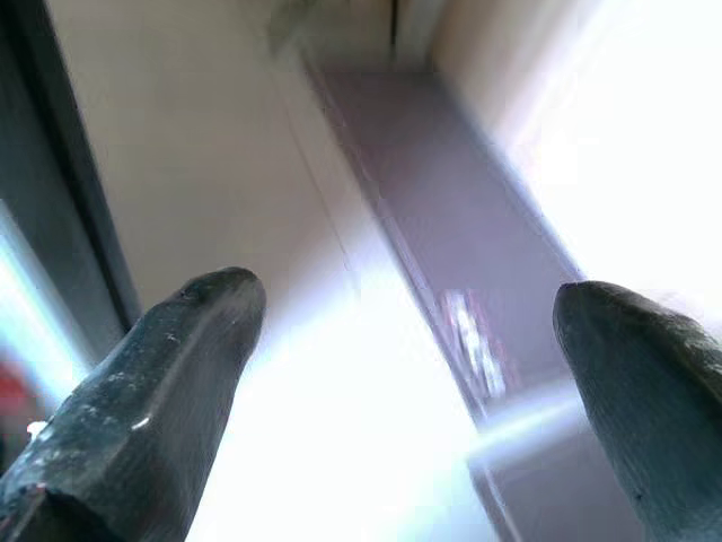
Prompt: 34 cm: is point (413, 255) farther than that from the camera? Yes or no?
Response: Yes.

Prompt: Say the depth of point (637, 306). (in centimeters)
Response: 7.7

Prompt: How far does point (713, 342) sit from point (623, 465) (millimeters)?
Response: 26

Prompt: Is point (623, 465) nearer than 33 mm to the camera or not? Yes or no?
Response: No.

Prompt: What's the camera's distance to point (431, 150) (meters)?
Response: 1.016

